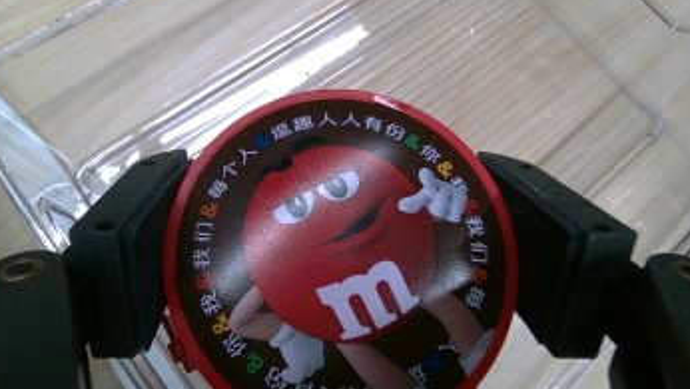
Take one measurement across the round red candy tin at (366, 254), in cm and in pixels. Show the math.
Actual size: about 6.6 cm
Endpoints: (166, 254), (515, 254)
Size in the image = 515 - 166 = 349 px
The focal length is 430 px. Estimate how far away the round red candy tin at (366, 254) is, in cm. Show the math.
Depth = focal length * actual size / size in the image = 430 * 6.6 / 349 = 8.1 cm
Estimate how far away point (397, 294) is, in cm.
7.9
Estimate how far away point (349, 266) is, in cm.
8.0
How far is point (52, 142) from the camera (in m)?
0.188
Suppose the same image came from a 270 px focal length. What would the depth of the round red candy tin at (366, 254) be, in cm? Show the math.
Depth = focal length * actual size / size in the image = 270 * 6.6 / 349 = 5.1 cm
